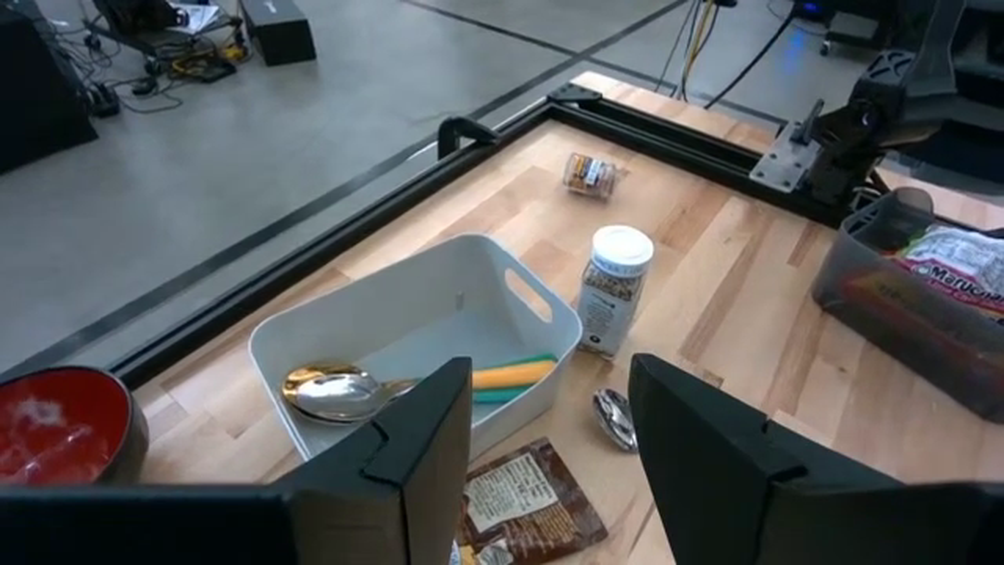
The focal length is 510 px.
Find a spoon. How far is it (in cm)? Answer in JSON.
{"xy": [333, 391], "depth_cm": 35.8}
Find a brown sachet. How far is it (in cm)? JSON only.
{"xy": [531, 523], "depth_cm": 32.5}
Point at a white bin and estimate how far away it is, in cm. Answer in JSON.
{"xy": [433, 311], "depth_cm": 43.7}
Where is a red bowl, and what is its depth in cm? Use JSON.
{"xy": [74, 440], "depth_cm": 32.1}
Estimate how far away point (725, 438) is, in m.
0.069
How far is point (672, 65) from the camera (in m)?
3.070
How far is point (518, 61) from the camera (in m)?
2.972
